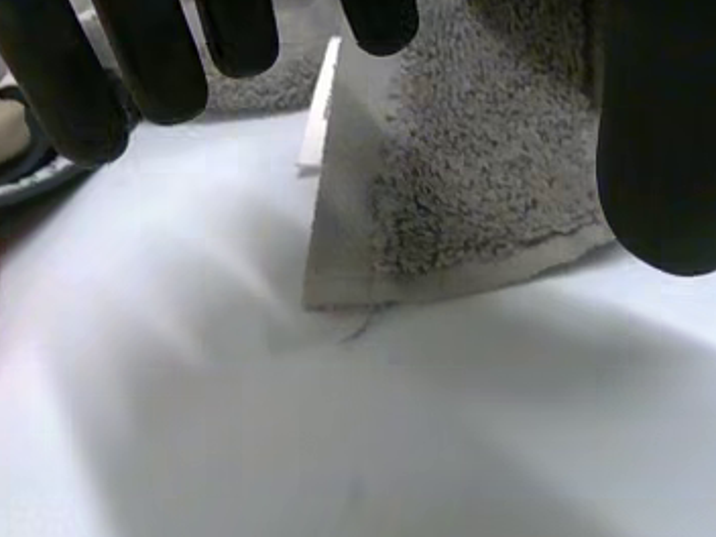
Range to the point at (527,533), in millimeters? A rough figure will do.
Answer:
118 mm.
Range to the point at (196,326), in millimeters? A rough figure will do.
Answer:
195 mm.
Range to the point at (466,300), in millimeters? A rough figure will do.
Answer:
161 mm.
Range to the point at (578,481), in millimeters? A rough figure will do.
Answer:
121 mm.
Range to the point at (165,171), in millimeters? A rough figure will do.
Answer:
276 mm.
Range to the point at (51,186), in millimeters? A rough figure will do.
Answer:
292 mm.
